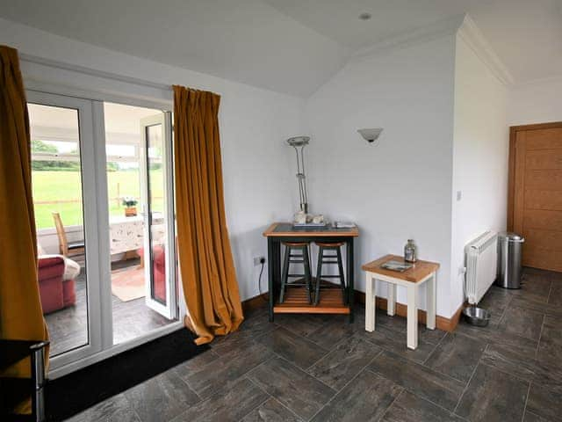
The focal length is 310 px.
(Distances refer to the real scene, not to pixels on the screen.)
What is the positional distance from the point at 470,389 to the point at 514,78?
4.05m

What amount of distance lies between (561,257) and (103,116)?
5.75 metres

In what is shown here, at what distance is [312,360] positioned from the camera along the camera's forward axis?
2.44 meters

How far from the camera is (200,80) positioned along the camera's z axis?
2830mm

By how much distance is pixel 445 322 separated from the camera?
9.36 ft

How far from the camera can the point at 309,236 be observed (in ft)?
9.80

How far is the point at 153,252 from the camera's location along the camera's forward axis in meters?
3.24

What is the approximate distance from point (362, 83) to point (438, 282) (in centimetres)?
213

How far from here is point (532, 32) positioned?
283 centimetres

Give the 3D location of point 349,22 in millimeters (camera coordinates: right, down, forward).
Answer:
(578, -1580, 2627)

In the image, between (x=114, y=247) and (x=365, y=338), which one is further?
(x=114, y=247)

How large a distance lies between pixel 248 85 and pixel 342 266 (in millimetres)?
2092

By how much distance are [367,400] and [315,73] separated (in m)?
3.04

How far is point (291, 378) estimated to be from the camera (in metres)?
2.22

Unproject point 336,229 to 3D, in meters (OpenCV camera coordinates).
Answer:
(0.56, 0.18, 3.16)

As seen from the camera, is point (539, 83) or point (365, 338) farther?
point (539, 83)

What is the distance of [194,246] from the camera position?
8.96ft

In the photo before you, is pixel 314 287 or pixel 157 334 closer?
pixel 157 334

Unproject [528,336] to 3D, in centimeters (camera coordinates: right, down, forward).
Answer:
(215, 109, 273)

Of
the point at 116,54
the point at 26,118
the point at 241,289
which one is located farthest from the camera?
the point at 241,289

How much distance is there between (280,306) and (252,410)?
1216 mm

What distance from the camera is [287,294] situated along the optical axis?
11.1ft

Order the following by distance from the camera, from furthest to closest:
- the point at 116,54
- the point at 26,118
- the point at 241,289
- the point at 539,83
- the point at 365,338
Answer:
the point at 539,83 → the point at 241,289 → the point at 365,338 → the point at 116,54 → the point at 26,118
